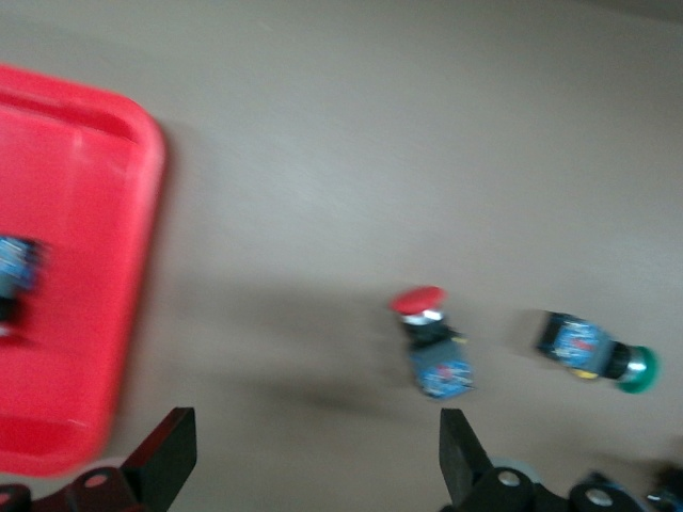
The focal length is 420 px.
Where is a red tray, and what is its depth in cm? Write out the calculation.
Position in the image: (81, 160)
Opposite edges: (82, 85), (82, 463)
Apparent span = 463 - 85 = 378 px
True span ~ 25.3 cm
Depth = focal length * true span / apparent span = 420 * 25.3 / 378 = 28.1 cm
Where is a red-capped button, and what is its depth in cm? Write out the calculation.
Position in the image: (421, 299)
Opposite edges: (390, 308), (445, 293)
Apparent span = sqrt((445 - 390)**2 + (308 - 293)**2) = 57 px
True span ~ 4.0 cm
Depth = focal length * true span / apparent span = 420 * 4.0 / 57 = 29.5 cm
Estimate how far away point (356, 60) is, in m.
0.308
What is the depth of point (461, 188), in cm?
31.8
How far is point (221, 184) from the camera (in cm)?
30.6
